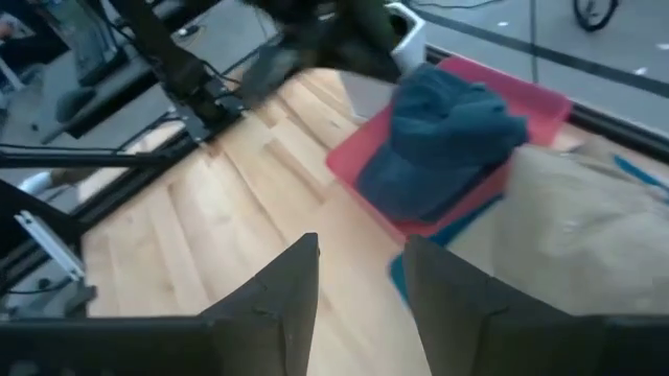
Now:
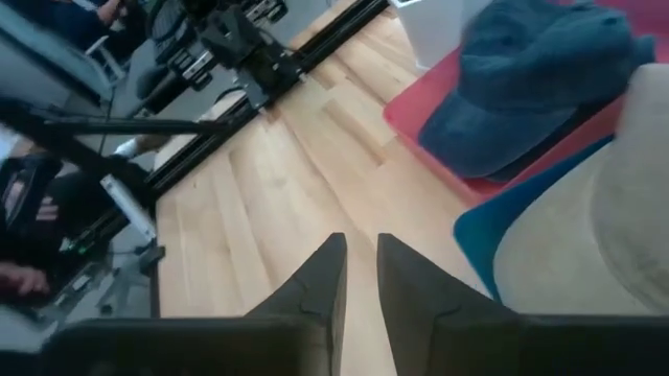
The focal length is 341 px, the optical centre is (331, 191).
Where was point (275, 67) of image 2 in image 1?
[217, 102]
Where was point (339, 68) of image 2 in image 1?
[280, 107]
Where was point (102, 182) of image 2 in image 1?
[19, 217]
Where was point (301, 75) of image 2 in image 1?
[243, 111]
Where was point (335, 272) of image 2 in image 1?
on the gripper
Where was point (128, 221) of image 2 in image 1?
[48, 259]
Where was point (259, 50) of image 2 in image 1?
[202, 86]
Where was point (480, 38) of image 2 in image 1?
[408, 104]
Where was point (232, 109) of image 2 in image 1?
[170, 141]
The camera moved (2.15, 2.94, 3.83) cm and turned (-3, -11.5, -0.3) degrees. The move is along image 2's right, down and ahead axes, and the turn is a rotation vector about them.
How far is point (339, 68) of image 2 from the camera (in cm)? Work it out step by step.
In image 1: (280, 107)
Lens distortion: small
Corrected for the turn = (280, 107) rotated by (3, 11.5, 0.3) degrees = (349, 89)
Parallax in y = 89 - 68 = 21 px
Pixels from centre = 89 - 191 = -102 px
Depth = (focal length * move down - pixels from centre * move ahead) / parallax = (341 * 2.94 - (-102) * 3.83) / 21 = (1002.54 - (-390.66)) / 21 = 1393.2 / 21 = 66.3 cm
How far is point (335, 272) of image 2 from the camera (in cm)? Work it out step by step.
In image 1: it moves with the camera, so can't triangulate
Estimated depth: about 7.7 cm
